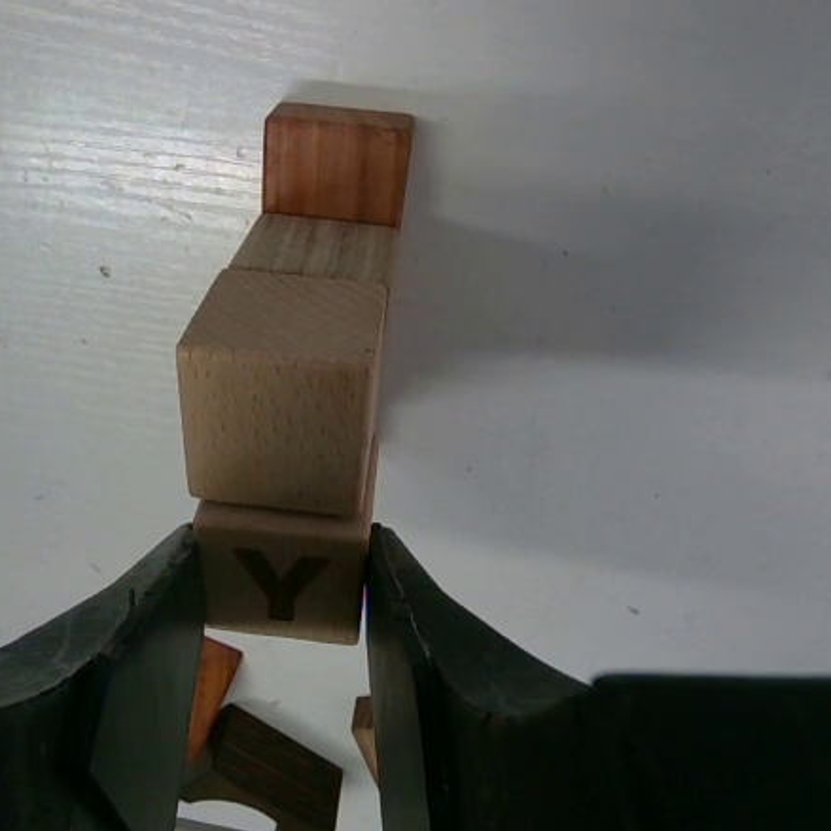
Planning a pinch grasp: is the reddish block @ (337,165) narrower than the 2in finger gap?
Yes.
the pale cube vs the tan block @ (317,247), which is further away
It would be the tan block.
